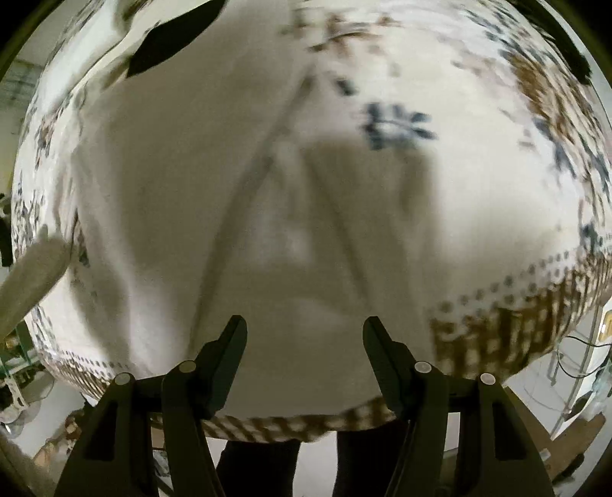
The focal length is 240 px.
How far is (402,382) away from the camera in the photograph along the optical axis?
0.225 ft

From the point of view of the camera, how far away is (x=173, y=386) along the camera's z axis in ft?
0.212

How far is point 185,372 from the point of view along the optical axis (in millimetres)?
75

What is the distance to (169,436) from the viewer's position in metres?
0.043

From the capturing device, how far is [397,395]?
2.68 inches

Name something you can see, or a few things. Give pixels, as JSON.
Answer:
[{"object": "white garment", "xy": [160, 191]}]

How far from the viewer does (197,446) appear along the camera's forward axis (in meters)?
0.043
